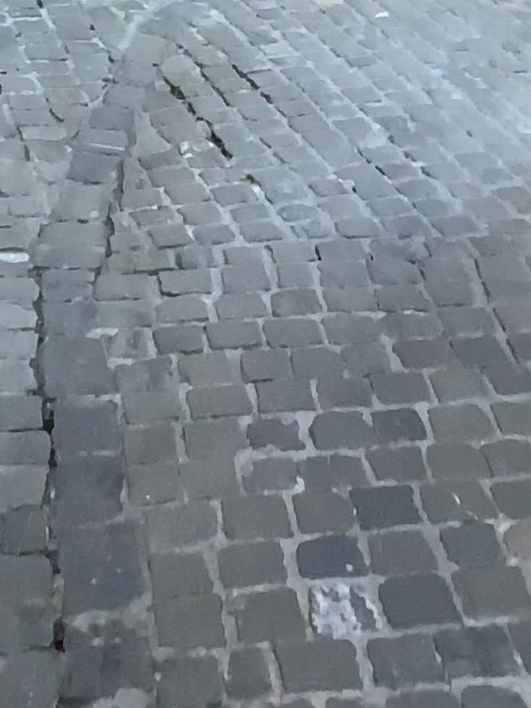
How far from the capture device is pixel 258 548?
2.07 m

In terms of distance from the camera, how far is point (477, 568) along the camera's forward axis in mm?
2042

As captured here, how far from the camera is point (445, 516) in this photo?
2141 mm

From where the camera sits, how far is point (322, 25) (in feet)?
13.5

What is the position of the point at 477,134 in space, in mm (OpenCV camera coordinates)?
(537, -553, 3442)

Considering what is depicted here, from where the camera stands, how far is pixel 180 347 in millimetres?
2545

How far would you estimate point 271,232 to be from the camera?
2.95m

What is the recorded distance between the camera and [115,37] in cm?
393

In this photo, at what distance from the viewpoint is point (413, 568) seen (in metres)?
2.04

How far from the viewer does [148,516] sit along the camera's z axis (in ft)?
6.98
